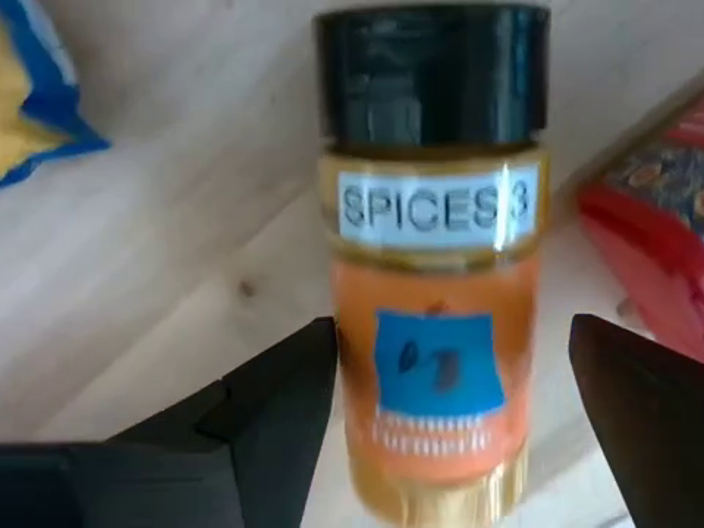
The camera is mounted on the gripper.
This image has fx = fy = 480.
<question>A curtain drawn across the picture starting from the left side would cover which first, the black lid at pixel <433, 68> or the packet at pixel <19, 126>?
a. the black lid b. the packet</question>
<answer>b.</answer>
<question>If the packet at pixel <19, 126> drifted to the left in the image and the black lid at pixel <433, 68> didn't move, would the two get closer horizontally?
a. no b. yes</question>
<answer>a.</answer>
